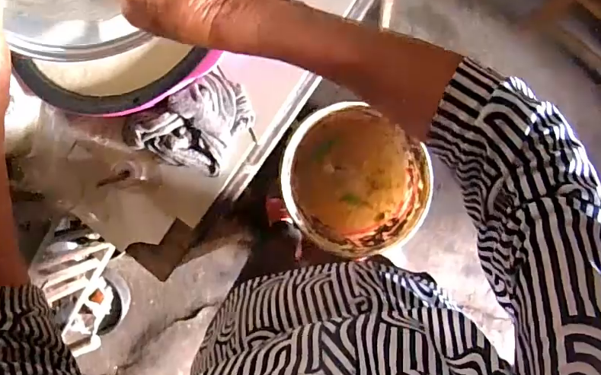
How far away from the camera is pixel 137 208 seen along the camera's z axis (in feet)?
2.037

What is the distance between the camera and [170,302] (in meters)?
1.300

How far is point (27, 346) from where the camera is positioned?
0.269 m

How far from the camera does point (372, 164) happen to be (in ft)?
3.672

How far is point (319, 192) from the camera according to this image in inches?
43.03

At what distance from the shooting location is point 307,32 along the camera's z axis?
0.267 meters

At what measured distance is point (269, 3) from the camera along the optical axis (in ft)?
0.881

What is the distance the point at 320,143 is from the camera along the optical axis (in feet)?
3.581
